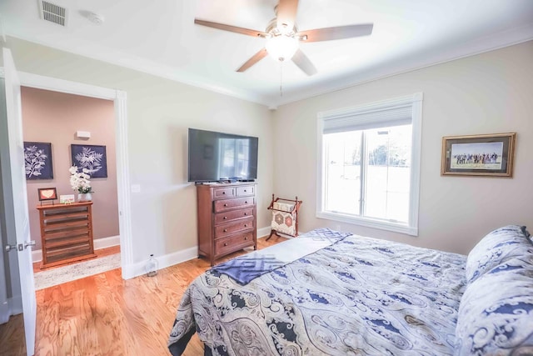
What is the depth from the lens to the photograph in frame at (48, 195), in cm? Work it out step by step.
Opposite edges: (38, 194), (57, 194)
True size parallel to the image plane ≈ 28.9 cm
Size in the image = 57 - 38 = 19 px
Focal length ≈ 220 px
Distance from the camera = focal length * true size / size in the image = 220 * 28.9 / 19 = 334.6 cm
